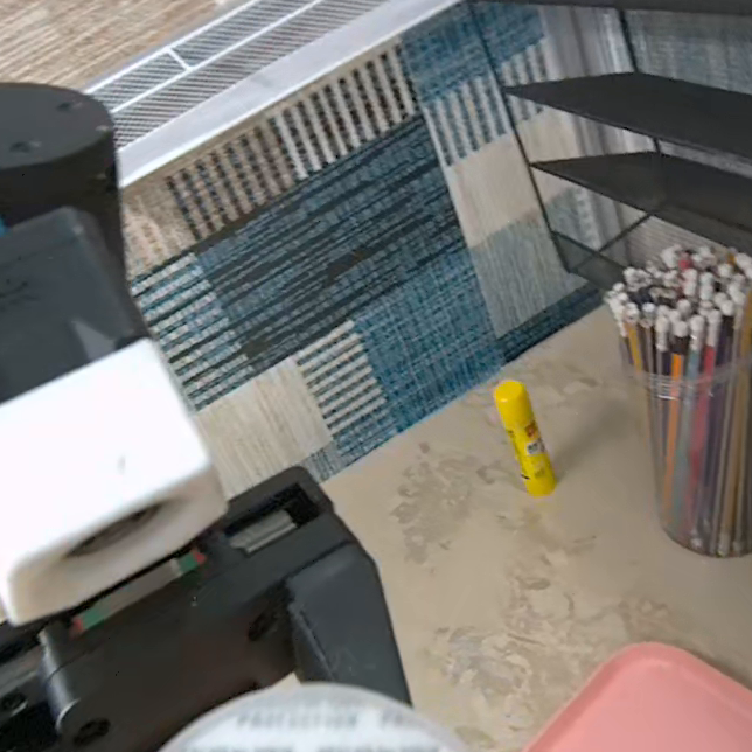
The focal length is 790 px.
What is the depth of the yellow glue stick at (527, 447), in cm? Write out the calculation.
Actual size ≈ 10.2 cm
Edges: (505, 380), (544, 494)
Size in the image = sqrt((544 - 505)^2 + (494 - 380)^2) = 120 px
Distance from the camera = focal length * actual size / size in the image = 790 * 10.2 / 120 = 67.1 cm
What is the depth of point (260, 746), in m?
0.090
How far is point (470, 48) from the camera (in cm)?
73.8
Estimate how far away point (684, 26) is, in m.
0.633
